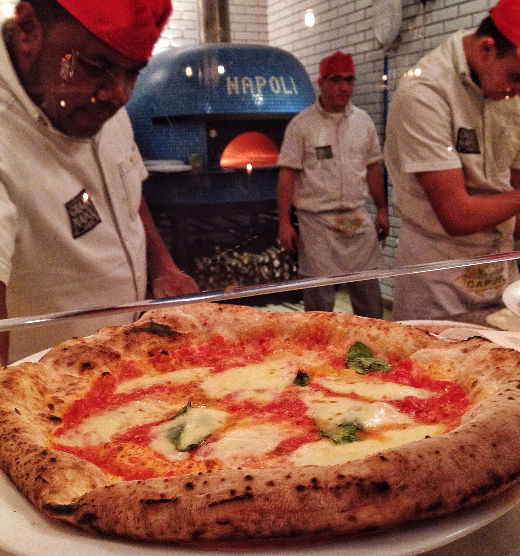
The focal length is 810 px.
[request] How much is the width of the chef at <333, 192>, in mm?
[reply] 628 mm.
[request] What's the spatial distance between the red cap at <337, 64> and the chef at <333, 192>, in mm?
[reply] 763 mm.
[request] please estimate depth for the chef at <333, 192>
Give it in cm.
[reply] 487.2 cm.
